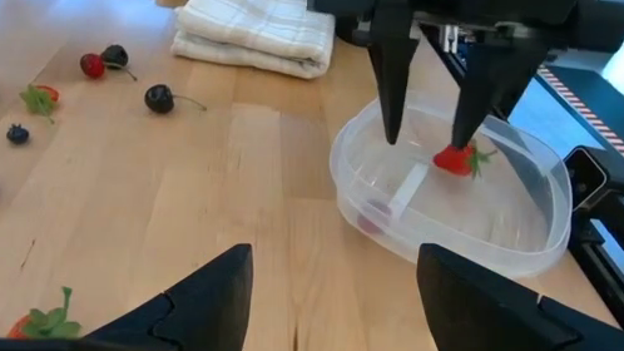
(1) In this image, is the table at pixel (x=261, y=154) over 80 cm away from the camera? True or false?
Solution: false
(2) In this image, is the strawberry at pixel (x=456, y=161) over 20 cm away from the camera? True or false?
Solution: true
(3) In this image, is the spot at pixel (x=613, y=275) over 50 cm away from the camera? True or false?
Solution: false
